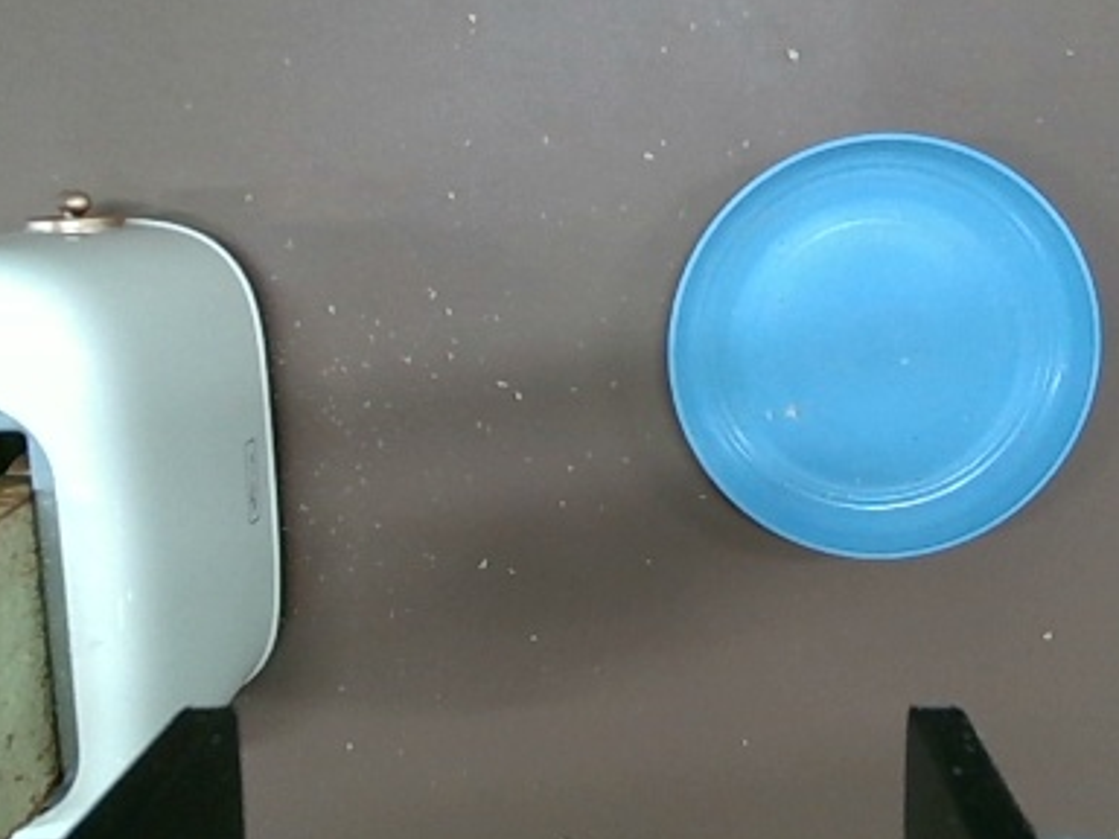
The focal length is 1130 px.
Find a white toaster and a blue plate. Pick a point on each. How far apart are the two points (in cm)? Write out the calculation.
White toaster: pixel (91, 342), depth ≈ 38.3 cm
Blue plate: pixel (887, 336), depth ≈ 53.4 cm
Gap in the image plane ≈ 30.3 cm
Depth gap = 53.4 - 38.3 = 15.1 cm
Straight-line distance = √(gap in the image plane² + depth gap²) = √(30.3² + 15.1²) = 33.9 cm
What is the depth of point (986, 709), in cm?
56.7
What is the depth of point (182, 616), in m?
0.421
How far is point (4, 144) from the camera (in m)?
0.525
